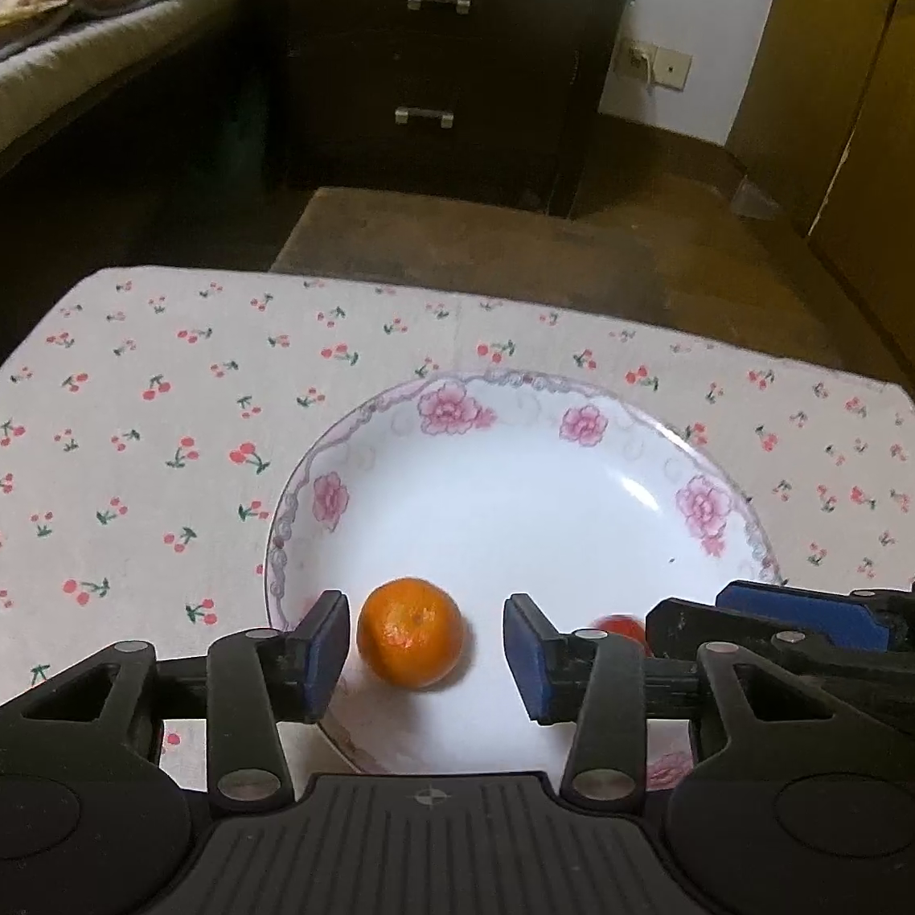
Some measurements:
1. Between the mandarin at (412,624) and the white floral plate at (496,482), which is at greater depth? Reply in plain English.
Comparing the mandarin at (412,624) with the white floral plate at (496,482), the object at greater depth is the white floral plate.
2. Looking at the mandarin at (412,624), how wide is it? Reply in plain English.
A gripper closing on the mandarin at (412,624) needs an opening of about 3.4 cm.
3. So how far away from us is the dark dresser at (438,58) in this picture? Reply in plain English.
Along the camera's viewing axis, the dark dresser at (438,58) is 77.1 cm out.
